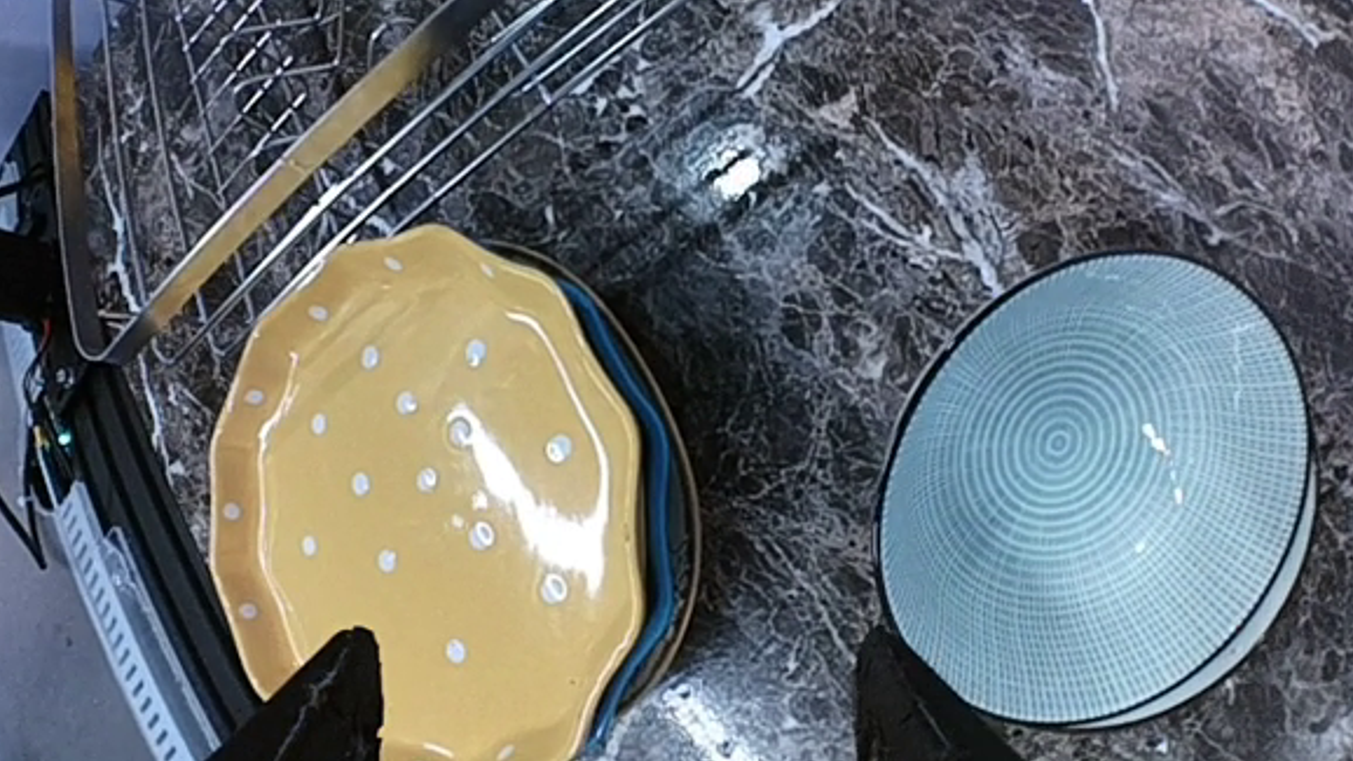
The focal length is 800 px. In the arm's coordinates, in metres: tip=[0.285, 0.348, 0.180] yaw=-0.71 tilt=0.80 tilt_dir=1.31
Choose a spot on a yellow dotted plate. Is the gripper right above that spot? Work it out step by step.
Yellow dotted plate: at (427, 455)
Spot straight below the gripper: (831, 553)
Gap right in the image ≈ -0.124 m
Gap up in the image ≈ 0.033 m
Image right, in the arm's axes = (cos(yaw), sin(yaw)) = (cos(-0.71), sin(-0.71)) = (0.758, -0.652)
Image up, in the arm's axes = (-sin(yaw), cos(yaw)) = (0.652, 0.758)
Move = gap right × image right + gap up × image up = -0.124 × (0.758, -0.652) + 0.033 × (0.652, 0.758) = (-0.072, 0.106) m
Target = tip + move = (0.285, 0.348) + (-0.072, 0.106) = (0.213, 0.454) m
Length of the move = √((-0.072)² + 0.106²) = 0.128 m
Lined up (within 0.02 m)? 0.128 ≥ 0.02, so no
